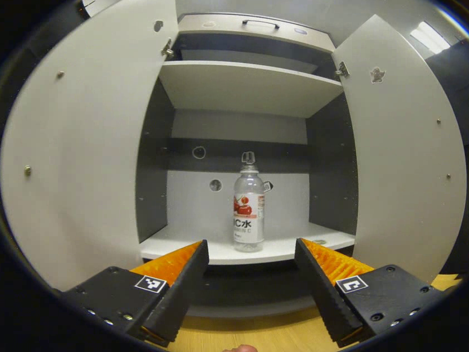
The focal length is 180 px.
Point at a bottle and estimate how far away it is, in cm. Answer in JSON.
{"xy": [250, 190], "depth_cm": 32.5}
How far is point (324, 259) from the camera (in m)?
0.10
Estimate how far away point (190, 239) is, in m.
0.38
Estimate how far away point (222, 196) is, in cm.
55.3
